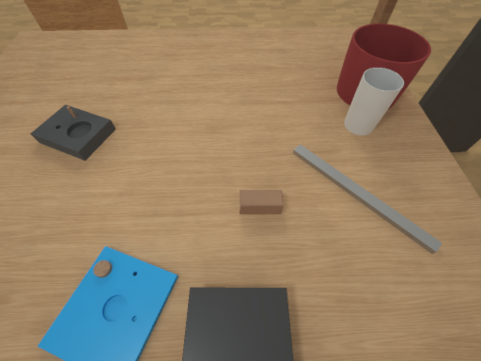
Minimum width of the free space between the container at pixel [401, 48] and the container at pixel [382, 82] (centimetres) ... 0.9
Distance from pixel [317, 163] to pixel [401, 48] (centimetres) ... 28.9
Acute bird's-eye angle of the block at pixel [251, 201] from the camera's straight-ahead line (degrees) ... 89
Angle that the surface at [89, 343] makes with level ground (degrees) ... 0
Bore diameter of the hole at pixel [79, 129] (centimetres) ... 3.9
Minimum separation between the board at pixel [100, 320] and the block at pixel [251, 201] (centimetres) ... 11.2
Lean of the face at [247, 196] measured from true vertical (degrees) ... 90
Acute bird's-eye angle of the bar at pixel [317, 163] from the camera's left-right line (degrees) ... 46
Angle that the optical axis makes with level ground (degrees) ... 57
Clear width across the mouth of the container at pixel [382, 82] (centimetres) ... 5.6
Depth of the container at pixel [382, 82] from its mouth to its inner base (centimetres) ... 9.1
